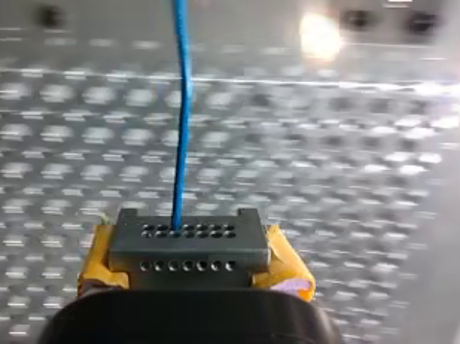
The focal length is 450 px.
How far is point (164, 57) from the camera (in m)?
0.211
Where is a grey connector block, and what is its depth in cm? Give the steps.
Location: (207, 256)
Endpoints: (109, 248), (268, 248)
Apparent size = 268 - 109 = 159 px
Real size ≈ 4.0 cm
Depth = focal length · real size / apparent size = 450 · 4.0 / 159 = 11.3 cm
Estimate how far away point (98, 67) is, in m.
0.212
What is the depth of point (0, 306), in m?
0.256
